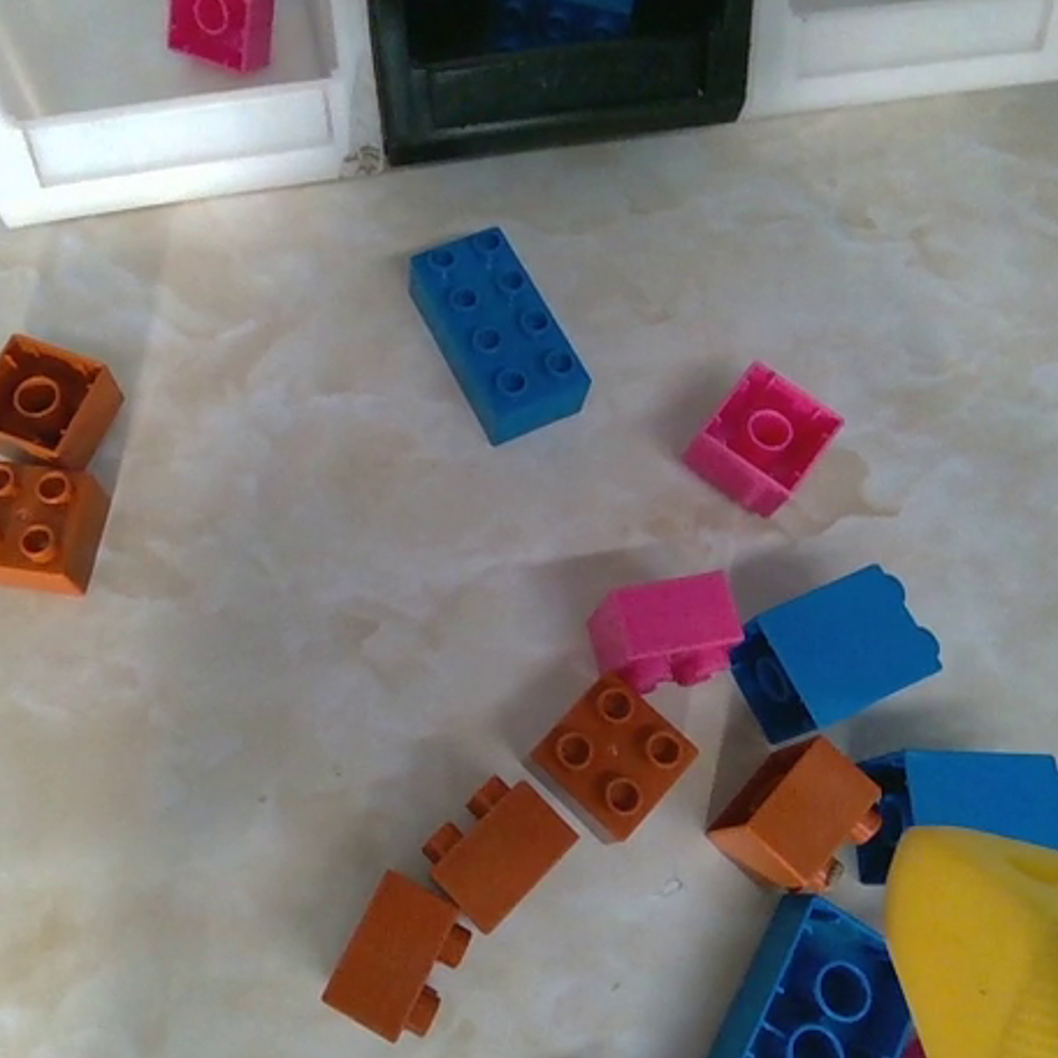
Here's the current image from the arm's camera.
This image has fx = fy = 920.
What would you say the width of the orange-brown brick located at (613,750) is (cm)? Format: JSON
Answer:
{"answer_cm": 3.1}
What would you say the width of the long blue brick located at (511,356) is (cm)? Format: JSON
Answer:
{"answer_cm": 3.5}
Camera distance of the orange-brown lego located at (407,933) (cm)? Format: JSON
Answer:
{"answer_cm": 20.6}
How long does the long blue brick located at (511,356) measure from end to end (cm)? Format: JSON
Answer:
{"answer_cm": 6.5}
